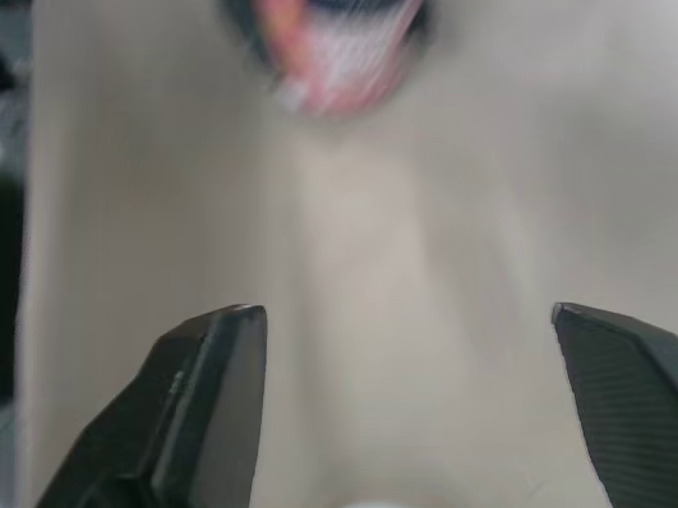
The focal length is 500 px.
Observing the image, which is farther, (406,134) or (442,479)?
(406,134)

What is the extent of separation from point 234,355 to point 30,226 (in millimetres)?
168

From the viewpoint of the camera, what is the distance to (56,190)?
20.7cm

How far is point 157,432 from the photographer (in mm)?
58

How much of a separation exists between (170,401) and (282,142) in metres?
0.16

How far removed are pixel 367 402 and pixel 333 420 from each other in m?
0.01

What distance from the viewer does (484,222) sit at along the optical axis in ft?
0.62

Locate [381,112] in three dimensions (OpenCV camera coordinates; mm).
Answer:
(18, -59, 210)

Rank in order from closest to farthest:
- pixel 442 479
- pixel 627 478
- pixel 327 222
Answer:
pixel 627 478
pixel 442 479
pixel 327 222

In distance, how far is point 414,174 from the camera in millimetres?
198

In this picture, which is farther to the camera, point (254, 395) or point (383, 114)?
point (383, 114)

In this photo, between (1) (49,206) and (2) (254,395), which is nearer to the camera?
(2) (254,395)

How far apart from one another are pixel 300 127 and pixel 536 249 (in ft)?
0.35

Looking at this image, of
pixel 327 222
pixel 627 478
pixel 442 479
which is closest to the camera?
pixel 627 478

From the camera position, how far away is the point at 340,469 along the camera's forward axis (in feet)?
0.52

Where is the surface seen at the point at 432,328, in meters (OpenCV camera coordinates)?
(0.033, 0.026, 0.173)

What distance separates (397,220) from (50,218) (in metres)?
0.14

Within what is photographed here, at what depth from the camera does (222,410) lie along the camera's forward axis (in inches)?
2.63

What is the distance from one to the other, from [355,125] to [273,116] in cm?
3.4

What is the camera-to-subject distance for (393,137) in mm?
205

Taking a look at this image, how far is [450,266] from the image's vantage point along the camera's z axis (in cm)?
18.3

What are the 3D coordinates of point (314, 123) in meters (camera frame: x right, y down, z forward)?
(-0.010, -0.054, 0.210)

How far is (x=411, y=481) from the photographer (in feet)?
0.51
